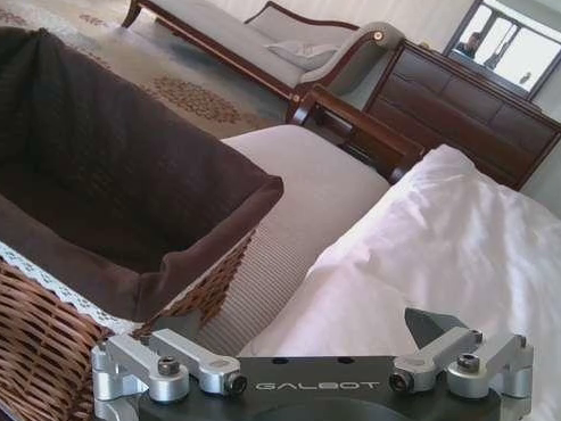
(1) Let me know the depth of the basket seen at 15,312. Answer in mm. A rough figure will do. Don't use digits.
Solution: Three hundred fifty-six millimetres.
(2) How much deeper does the surface at 386,38 sit in the image than the surface at 206,192 in mm? A rough figure will do. Don't use digits.
Solution: Two thousand ninety-four millimetres.
(3) Please tell me the depth of the surface at 403,254 as seen from the camera. Answer in mm. A rough figure will do. Don't use digits.
Solution: Six hundred twelve millimetres.
(4) ok so the surface at 141,114 and the surface at 393,93, which one is further away from the camera in this shot
Solution: The surface at 393,93.
(5) Estimate, in the real 3D scene, the distance from the surface at 21,113 to the basket seen at 15,312. Answer in mm. A rough figure will do. Don't use digits.
Solution: Three hundred eighty-two millimetres.
(6) The surface at 74,84 is less than 900 millimetres from camera, true? Write 1 for yes and 0 for no.
Solution: 1
(7) Could you estimate how far the surface at 21,113 is from the camera in mm? A rough figure will do. Don't use digits.
Solution: Six hundred twenty-nine millimetres.
